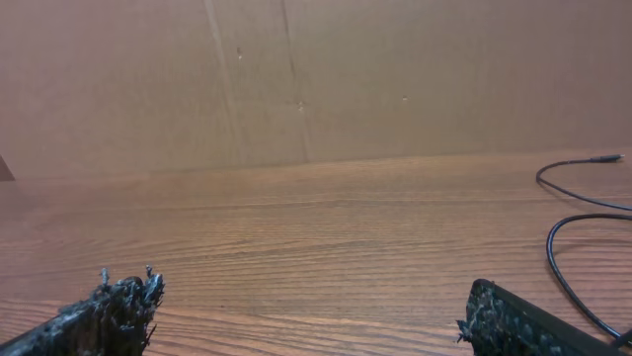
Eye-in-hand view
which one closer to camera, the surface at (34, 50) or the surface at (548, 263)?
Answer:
the surface at (548, 263)
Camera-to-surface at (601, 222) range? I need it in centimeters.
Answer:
36.6 centimetres
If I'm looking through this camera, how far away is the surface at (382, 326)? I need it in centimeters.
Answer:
29.0 centimetres
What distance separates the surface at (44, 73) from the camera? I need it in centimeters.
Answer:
69.8 centimetres
